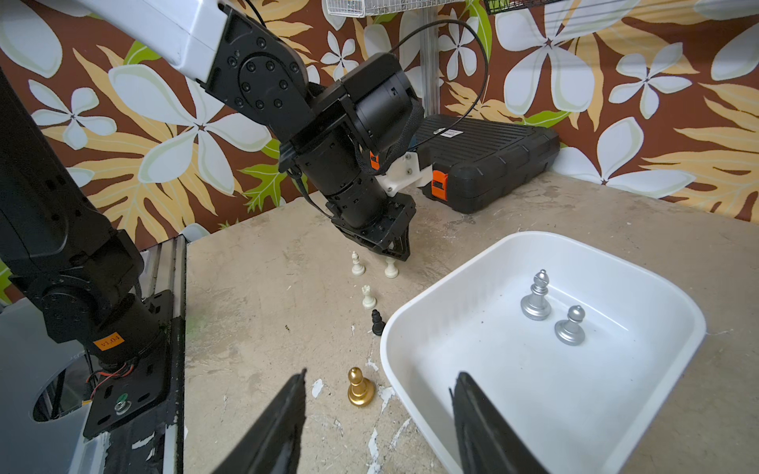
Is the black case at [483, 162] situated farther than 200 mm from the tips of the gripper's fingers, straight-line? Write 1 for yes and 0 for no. 1
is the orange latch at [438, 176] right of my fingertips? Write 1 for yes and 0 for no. 1
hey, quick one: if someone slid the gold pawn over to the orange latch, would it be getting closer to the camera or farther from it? Farther.
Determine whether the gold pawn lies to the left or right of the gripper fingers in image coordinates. Left.
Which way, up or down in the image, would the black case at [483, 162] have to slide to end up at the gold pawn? Down.
